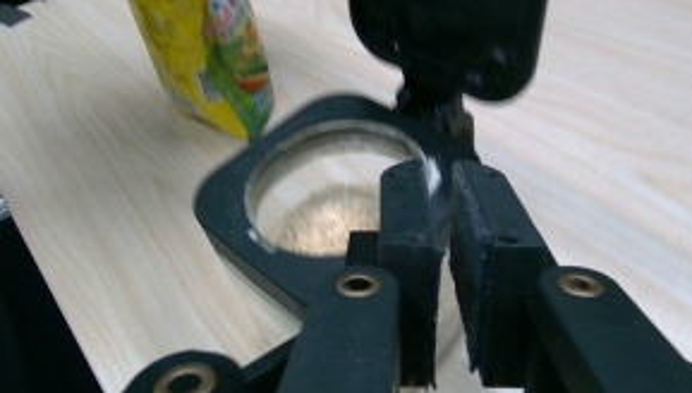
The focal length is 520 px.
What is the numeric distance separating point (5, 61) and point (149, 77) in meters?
0.13

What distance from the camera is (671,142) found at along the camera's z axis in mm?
260

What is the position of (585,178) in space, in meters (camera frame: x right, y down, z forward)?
(0.121, -0.009, 0.253)

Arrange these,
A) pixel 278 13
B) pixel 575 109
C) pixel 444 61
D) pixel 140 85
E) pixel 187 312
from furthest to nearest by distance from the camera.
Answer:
1. pixel 278 13
2. pixel 140 85
3. pixel 575 109
4. pixel 187 312
5. pixel 444 61

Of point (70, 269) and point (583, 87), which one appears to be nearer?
point (70, 269)

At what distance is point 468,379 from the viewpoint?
19.7cm

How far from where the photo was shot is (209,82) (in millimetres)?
287

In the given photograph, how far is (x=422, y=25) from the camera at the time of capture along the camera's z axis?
0.16 meters

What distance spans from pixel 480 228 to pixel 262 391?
0.04 metres

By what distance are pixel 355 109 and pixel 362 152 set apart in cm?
1.6

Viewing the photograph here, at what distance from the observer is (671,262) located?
21.5 cm

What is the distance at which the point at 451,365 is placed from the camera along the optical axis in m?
0.20

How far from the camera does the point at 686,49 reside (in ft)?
1.02

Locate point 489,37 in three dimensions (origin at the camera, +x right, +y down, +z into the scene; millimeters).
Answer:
(42, -46, 146)

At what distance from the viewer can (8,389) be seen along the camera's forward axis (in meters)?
0.32

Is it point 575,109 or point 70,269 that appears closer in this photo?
point 70,269

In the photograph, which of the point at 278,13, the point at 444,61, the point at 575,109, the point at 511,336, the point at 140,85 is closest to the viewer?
the point at 511,336

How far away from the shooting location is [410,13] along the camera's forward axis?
0.531 feet

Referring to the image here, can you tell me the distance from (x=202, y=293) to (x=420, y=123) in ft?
0.43

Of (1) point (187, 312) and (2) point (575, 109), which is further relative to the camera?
(2) point (575, 109)

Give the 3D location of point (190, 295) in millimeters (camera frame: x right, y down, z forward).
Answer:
(-69, 44, 242)

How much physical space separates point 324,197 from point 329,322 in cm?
10.3

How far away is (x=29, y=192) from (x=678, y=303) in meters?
0.33
